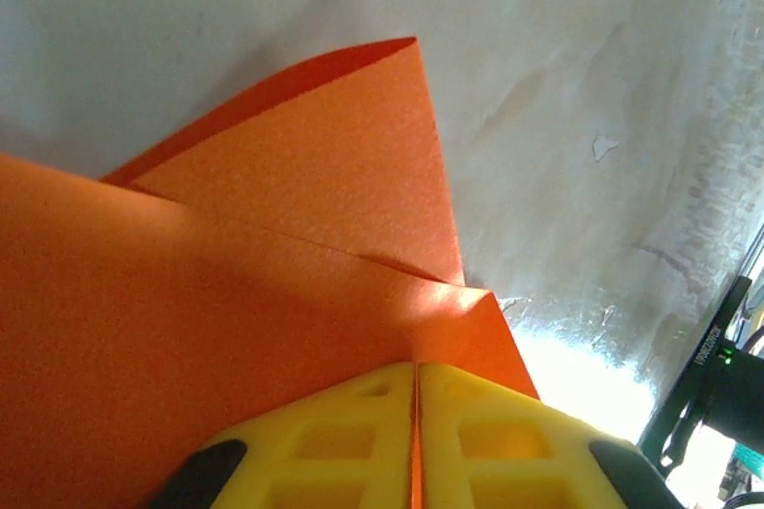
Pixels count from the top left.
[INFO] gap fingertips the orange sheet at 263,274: 4.3 cm
